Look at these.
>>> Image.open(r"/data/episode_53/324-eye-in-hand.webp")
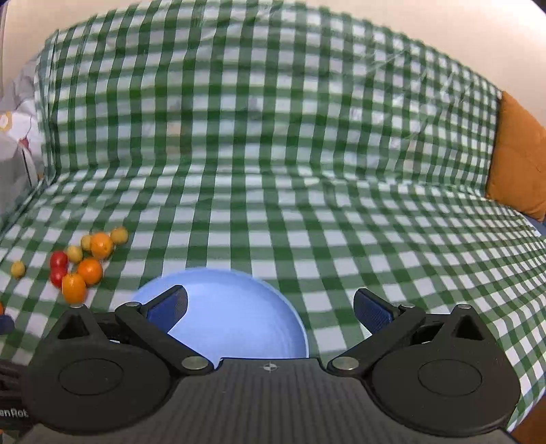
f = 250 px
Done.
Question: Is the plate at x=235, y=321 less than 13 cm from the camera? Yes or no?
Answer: no

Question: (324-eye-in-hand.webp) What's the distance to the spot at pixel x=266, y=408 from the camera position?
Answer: Approximately 4.1 cm.

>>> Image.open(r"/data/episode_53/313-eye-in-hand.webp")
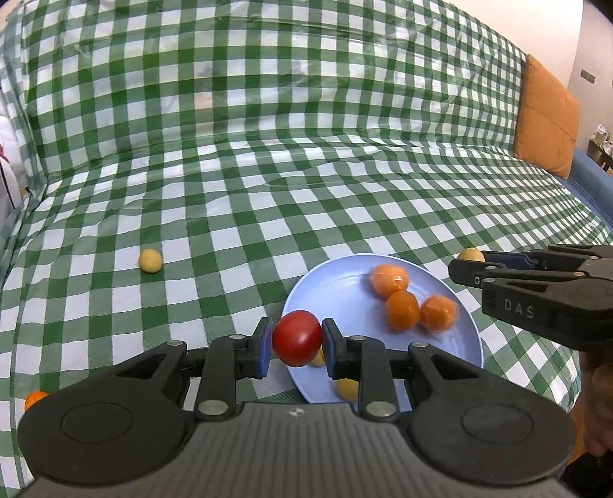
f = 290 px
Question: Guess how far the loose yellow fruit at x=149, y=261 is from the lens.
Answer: The loose yellow fruit at x=149, y=261 sits about 27.6 cm away.

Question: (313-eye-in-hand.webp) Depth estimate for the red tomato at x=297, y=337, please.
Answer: The red tomato at x=297, y=337 sits about 14.0 cm away.

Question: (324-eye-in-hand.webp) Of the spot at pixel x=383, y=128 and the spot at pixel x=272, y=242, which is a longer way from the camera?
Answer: the spot at pixel x=383, y=128

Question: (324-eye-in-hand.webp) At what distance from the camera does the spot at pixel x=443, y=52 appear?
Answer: Approximately 50.5 cm.

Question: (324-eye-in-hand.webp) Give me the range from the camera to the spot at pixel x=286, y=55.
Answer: Somewhere near 48.3 cm.

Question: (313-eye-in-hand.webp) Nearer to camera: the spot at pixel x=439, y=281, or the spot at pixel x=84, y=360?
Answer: That would be the spot at pixel x=84, y=360.

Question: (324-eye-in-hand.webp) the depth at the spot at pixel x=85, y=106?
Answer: Looks like 43.3 cm.

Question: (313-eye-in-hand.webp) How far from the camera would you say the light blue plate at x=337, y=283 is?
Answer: That's 29.5 cm.

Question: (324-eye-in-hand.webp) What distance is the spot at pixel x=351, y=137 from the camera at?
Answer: I'd estimate 57.9 cm.

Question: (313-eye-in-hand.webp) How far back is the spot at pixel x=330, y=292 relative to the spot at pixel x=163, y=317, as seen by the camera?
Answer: 3.8 cm.

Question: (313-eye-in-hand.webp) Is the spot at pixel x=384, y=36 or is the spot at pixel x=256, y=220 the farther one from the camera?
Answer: The spot at pixel x=384, y=36 is further away.

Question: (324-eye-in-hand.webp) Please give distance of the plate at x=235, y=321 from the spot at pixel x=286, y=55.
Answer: Best guess: 54.5 cm.

